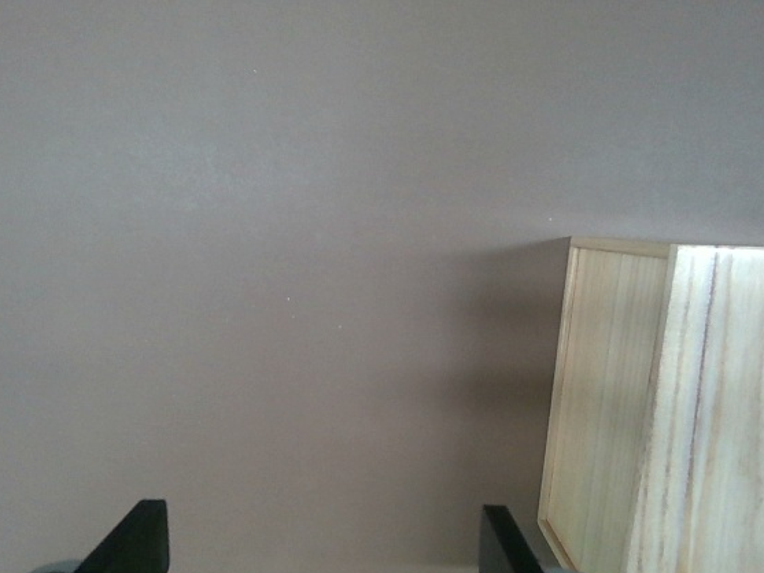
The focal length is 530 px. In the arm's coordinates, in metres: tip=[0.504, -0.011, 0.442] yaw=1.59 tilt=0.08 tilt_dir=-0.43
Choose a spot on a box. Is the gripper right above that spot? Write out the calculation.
Box: pixel (682, 439)
Spot straight below the gripper: (363, 326)
Gap right in the image ≈ 0.247 m
Gap up in the image ≈ -0.060 m
Image right, in the arm's axes = (cos(yaw), sin(yaw)) = (cos(1.59), sin(1.59)) = (-0.019, 1.000)
Image up, in the arm's axes = (-sin(yaw), cos(yaw)) = (-1.000, -0.019)
Move = gap right · image right + gap up · image up = 0.247 · (-0.019, 1.000) + (-0.060) · (-1.000, -0.019) = (0.055, 0.248) m
New position = tip + move = (0.504, -0.011) + (0.055, 0.248) = (0.559, 0.237) m
Length of the move = √(0.055² + 0.248²) = 0.254 m
Lined up (within 0.02 m)? 0.254 ≥ 0.02, so no
